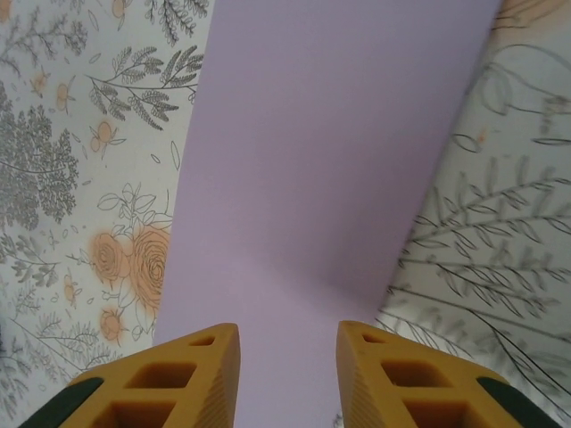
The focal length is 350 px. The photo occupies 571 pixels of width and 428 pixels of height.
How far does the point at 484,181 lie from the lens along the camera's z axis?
93 millimetres

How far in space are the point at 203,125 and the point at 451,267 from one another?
0.348 ft

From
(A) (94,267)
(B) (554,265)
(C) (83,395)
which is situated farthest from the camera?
(A) (94,267)

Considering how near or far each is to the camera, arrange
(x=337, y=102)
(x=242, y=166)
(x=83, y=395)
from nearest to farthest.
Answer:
1. (x=83, y=395)
2. (x=337, y=102)
3. (x=242, y=166)

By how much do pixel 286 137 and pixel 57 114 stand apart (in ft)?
0.53

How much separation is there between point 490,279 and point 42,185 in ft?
0.83

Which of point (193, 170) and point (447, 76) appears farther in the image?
point (193, 170)

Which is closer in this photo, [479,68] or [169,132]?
[479,68]

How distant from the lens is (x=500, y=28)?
0.289ft

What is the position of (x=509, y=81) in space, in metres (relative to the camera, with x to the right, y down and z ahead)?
(0.057, -0.033, 0.088)

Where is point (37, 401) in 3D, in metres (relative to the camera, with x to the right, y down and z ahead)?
(-0.185, 0.140, 0.259)

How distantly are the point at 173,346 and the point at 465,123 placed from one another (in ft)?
0.30

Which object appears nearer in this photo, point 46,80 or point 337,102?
point 337,102

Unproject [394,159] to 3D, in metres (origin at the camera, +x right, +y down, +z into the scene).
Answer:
(0.032, -0.016, 0.105)

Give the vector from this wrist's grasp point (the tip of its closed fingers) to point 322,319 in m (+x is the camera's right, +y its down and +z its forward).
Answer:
(0.012, 0.003, 0.030)

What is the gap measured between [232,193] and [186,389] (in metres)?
0.09

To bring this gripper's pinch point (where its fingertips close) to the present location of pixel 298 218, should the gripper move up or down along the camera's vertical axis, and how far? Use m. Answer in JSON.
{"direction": "up", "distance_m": 0.032}

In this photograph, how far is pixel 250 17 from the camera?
0.13 metres

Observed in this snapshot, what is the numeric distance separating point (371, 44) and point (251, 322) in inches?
4.29

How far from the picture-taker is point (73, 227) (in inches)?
8.22

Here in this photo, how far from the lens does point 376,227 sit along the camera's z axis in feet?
0.36

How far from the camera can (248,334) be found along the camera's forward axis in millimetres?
142

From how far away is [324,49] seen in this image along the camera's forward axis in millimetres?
114

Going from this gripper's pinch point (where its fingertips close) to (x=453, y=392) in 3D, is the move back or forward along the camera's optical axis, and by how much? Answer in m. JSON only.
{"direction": "back", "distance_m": 0.034}

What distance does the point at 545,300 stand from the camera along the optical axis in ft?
0.29

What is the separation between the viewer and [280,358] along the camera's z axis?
135 millimetres

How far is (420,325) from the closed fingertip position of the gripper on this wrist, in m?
0.04
